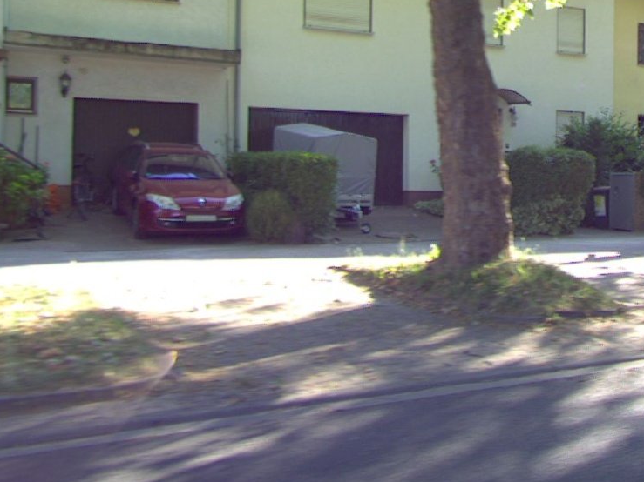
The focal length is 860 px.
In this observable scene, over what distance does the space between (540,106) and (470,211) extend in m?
14.7

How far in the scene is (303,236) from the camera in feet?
48.5

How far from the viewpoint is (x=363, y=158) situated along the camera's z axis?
56.1ft

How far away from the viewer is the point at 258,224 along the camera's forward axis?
14663 millimetres

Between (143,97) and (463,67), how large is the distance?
11754mm

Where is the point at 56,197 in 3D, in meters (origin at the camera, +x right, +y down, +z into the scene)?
(-5.14, -0.86, 18.04)

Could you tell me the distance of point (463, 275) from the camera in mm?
8225

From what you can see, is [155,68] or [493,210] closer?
[493,210]

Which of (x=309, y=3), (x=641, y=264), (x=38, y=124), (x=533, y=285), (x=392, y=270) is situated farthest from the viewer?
(x=309, y=3)

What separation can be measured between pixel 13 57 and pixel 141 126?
2.75 m

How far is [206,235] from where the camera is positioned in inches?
592

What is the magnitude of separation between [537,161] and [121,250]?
25.7ft

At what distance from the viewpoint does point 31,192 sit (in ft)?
49.5

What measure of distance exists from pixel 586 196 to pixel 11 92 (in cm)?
1209

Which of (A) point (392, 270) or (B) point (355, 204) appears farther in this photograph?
(B) point (355, 204)

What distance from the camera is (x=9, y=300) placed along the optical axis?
8089 mm

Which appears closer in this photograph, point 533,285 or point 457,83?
point 533,285

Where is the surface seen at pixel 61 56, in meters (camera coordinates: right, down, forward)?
(-5.08, -3.56, 17.82)

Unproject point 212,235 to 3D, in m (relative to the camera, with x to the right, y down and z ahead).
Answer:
(-1.77, -0.12, 14.85)

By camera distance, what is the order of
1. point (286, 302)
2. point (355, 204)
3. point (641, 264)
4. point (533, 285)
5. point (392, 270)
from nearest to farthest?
point (533, 285) → point (286, 302) → point (392, 270) → point (641, 264) → point (355, 204)

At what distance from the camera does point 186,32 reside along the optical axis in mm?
18683

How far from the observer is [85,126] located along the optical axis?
18.5 meters

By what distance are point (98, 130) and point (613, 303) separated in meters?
13.3
